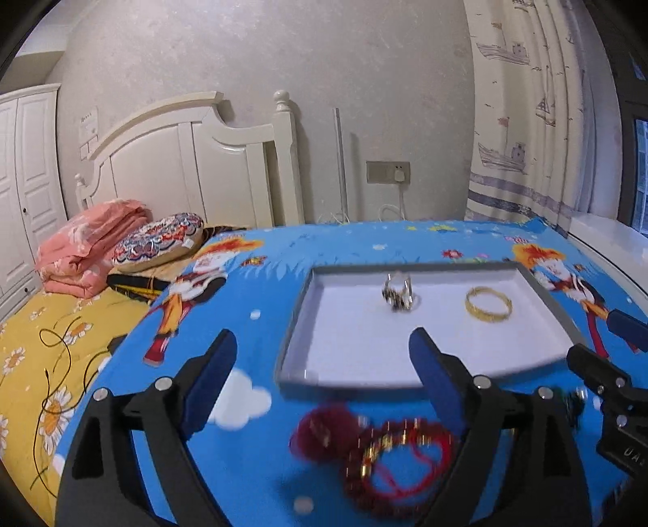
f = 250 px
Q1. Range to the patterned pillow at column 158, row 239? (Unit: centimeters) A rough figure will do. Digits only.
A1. 65

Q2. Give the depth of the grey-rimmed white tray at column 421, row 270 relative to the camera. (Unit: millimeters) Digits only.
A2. 294

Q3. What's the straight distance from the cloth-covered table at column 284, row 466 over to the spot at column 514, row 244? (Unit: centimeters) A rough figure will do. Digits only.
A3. 51

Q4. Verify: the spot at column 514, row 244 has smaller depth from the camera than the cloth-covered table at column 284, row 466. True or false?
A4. false

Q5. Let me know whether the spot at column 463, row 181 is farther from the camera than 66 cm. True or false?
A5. true

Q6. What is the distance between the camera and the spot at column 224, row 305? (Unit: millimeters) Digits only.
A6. 307

